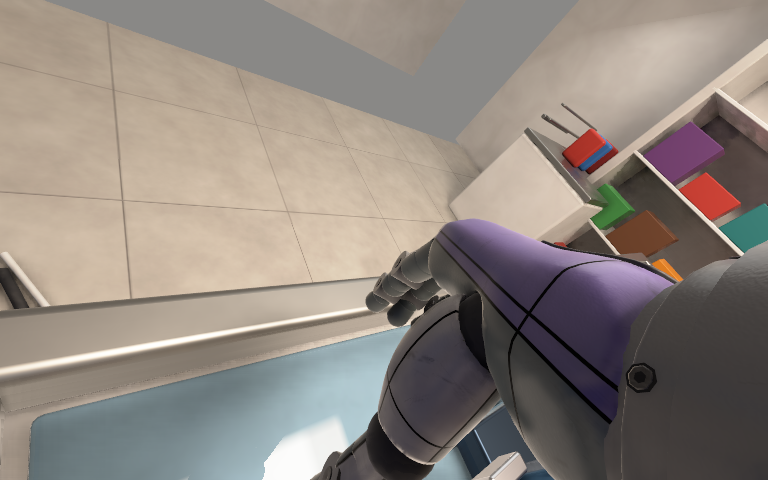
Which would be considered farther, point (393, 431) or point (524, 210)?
point (524, 210)

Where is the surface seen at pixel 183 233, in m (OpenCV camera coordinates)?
(-0.704, -0.023, 1.185)

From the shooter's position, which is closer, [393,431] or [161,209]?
[393,431]

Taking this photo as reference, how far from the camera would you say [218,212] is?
1323 mm

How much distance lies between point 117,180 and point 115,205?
114 millimetres

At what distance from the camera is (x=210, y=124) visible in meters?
1.600

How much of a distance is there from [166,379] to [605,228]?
2512mm

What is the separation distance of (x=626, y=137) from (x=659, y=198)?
56.9cm

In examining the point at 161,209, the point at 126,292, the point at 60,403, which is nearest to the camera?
the point at 60,403

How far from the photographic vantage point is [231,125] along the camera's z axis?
1683mm

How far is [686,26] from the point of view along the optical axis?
7.598 ft

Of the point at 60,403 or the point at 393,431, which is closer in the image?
the point at 393,431

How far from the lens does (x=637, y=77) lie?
8.244 feet

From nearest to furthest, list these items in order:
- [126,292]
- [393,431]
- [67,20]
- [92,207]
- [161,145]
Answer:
[393,431]
[126,292]
[92,207]
[161,145]
[67,20]

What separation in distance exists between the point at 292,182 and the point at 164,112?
1.998 feet

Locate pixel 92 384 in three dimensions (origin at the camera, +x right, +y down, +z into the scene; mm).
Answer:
(-164, 81, 190)

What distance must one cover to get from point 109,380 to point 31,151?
1.330 metres

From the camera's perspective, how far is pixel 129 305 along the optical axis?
0.652 feet

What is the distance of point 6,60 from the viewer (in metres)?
1.197

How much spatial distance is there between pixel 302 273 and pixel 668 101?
2779 millimetres

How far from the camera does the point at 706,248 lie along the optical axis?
2.113 metres

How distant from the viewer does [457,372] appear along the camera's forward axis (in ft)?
0.273

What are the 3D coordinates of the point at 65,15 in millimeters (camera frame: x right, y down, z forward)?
(-1405, -990, 1490)
